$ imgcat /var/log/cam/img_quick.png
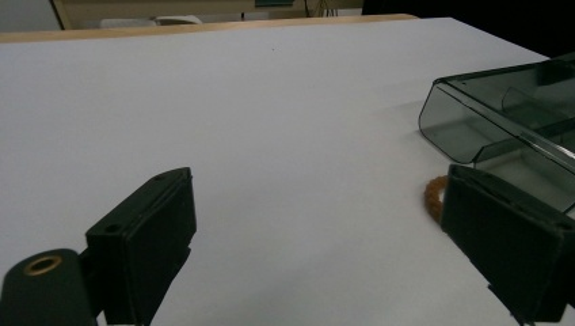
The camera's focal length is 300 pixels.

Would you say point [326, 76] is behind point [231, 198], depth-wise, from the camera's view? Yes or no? Yes.
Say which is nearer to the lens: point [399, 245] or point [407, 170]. Point [399, 245].
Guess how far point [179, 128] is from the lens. About 23.2 cm.
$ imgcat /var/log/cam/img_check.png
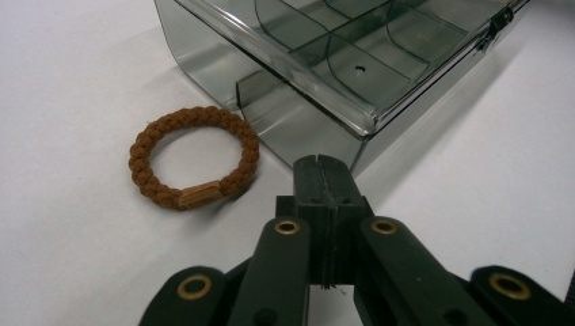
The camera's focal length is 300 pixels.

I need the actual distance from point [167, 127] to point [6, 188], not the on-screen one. About 6.5 cm.
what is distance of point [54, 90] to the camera About 14.7 cm.
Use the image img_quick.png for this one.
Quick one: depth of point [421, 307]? About 14.6 cm.
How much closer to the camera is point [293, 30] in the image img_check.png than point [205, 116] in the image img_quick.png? 5.5 cm.
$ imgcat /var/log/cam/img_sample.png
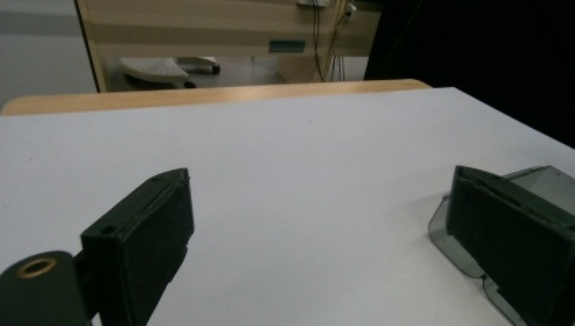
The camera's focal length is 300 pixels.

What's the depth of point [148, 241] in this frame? About 6.8 cm.
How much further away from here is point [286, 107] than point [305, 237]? About 19.4 cm.
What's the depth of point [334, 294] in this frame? About 21.9 cm.
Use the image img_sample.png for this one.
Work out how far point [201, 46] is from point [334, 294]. About 138.5 cm.
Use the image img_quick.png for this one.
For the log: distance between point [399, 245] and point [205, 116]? About 17.8 cm.
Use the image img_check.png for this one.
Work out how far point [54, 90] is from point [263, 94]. About 11.3 cm.
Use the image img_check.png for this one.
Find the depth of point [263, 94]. About 11.4 cm.
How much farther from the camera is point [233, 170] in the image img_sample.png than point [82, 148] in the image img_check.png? 18.7 cm.
